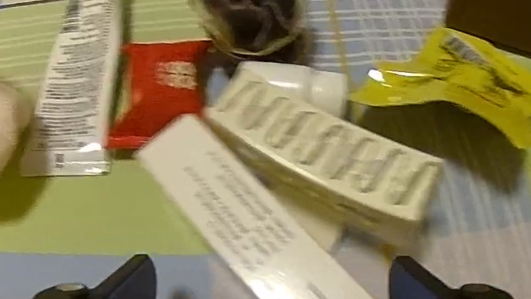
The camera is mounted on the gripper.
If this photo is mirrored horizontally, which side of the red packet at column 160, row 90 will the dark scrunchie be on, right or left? left
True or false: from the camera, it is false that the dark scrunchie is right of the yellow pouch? true
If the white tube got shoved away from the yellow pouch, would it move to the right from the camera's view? no
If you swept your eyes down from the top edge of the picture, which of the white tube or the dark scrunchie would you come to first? the dark scrunchie
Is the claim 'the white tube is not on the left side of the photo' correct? no
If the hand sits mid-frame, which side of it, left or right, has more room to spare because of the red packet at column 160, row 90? right
